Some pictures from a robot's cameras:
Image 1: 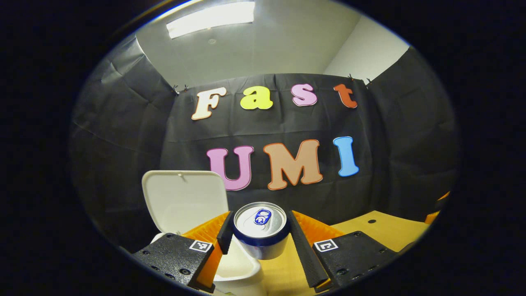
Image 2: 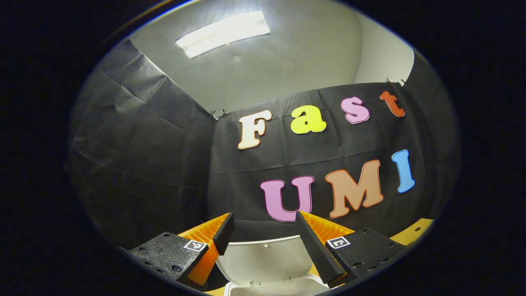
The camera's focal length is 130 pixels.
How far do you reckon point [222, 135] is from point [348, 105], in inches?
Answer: The distance is about 37.5 in.
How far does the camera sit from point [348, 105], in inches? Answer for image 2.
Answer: Point [348, 105] sits about 27.1 in away.
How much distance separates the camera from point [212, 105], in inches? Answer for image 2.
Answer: About 81.6 in.
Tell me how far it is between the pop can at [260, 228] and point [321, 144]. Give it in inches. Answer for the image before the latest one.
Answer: Looks like 29.3 in.
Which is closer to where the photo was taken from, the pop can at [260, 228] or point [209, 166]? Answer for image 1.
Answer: The pop can at [260, 228], it seems.
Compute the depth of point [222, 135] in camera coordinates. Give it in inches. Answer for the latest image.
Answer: I'd say 38.7 in.
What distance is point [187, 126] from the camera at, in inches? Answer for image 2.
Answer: Approximately 27.9 in.
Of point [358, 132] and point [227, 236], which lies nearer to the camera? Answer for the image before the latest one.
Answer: Should be point [227, 236].
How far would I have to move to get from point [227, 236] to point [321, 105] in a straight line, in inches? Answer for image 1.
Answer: About 36.4 in.
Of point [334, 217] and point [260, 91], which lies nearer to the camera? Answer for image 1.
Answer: That's point [334, 217].
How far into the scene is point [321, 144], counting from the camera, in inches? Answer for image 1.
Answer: 29.2 in.
